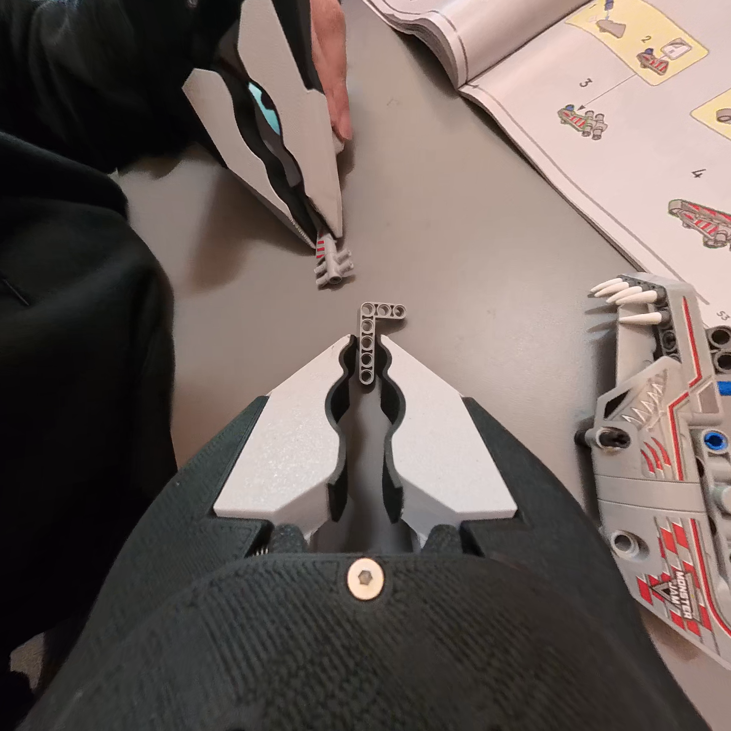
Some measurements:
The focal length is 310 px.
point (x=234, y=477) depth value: 7.0 cm
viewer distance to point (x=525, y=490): 6.8 cm
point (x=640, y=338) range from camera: 10.8 cm
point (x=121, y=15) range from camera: 20.4 cm
